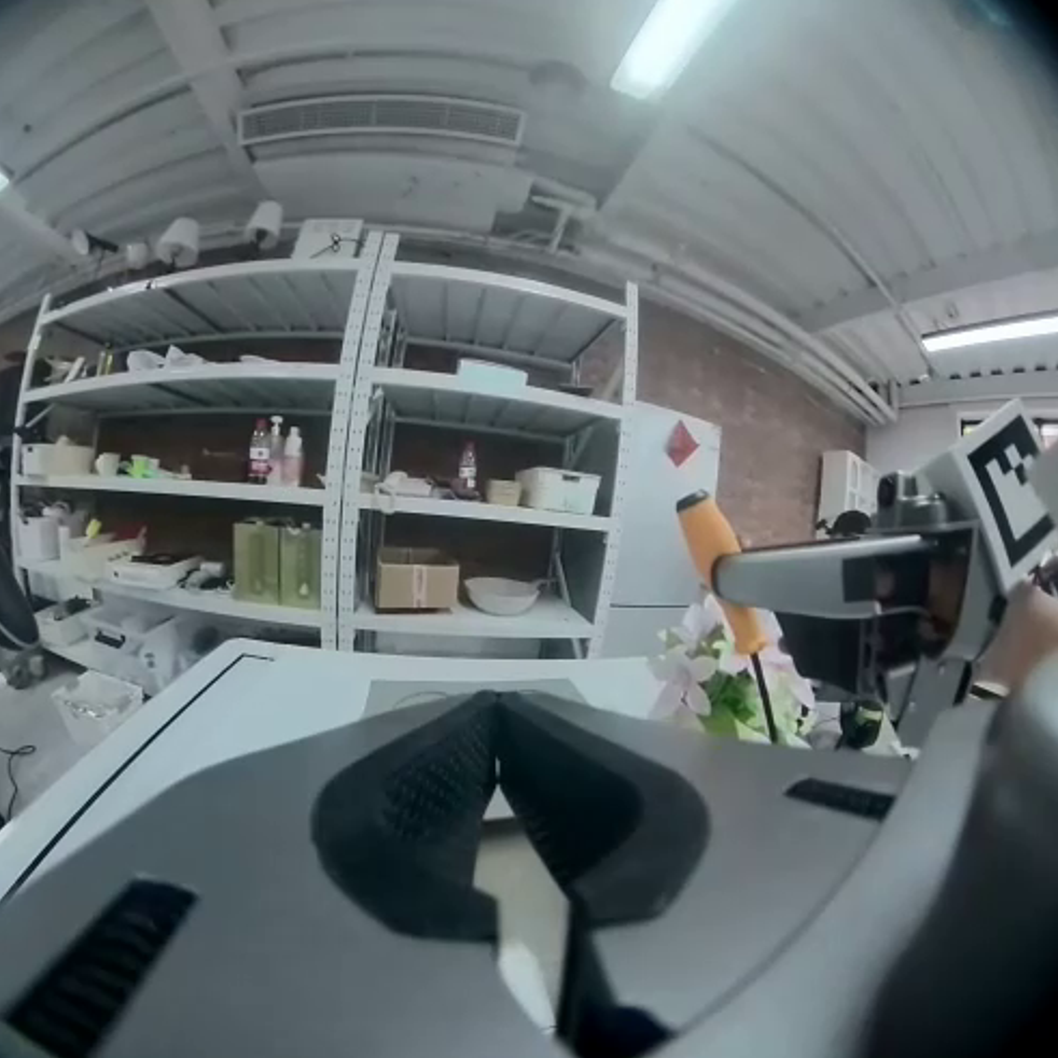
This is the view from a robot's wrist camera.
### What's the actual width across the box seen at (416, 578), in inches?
10.8 inches, roughly.

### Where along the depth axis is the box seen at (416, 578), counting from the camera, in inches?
Approximately 43.0 inches.

